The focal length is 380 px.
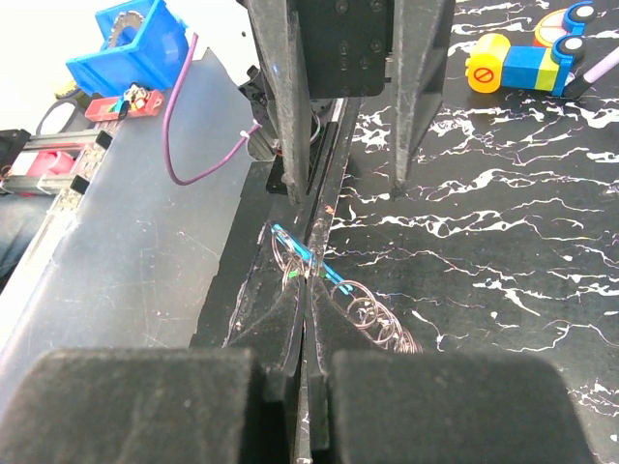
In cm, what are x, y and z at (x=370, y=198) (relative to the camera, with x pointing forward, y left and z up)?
(48.4, -7.8, 4.7)

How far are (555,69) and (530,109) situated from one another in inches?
1.97

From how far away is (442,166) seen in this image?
1.522 ft

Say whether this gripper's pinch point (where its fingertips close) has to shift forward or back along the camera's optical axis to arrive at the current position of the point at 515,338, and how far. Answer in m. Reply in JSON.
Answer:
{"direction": "forward", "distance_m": 0.208}

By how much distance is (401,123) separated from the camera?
13.4 cm

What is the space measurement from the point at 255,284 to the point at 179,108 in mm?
437

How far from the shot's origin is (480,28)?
535 millimetres

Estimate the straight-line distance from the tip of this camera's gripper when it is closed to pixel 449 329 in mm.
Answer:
284

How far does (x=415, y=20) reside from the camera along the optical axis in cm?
13.2

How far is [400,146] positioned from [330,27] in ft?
0.23

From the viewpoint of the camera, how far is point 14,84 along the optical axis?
6.475 ft

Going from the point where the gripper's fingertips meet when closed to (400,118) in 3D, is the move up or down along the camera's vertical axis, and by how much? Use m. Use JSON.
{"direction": "up", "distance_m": 0.061}

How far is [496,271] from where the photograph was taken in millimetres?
389

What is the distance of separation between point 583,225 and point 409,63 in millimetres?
344

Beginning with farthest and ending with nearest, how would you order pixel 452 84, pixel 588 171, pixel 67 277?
1. pixel 67 277
2. pixel 452 84
3. pixel 588 171

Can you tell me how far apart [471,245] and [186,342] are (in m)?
0.37

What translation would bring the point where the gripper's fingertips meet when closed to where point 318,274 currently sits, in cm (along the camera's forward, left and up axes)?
(31.6, -1.2, -2.7)

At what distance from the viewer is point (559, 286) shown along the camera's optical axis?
0.36 meters

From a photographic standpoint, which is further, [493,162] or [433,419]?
[493,162]

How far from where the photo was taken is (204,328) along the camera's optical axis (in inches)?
19.51

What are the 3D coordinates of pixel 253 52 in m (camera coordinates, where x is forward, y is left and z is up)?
(0.428, 0.064, 0.208)

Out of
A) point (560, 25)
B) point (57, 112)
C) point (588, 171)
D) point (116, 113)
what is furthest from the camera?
point (57, 112)

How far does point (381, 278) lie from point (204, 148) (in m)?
0.40

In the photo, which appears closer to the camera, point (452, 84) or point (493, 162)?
point (493, 162)

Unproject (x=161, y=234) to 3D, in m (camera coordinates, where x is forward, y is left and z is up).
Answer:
(0.605, 0.238, 0.002)

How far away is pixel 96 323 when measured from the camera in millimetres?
576

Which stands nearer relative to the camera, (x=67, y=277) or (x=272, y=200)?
(x=272, y=200)
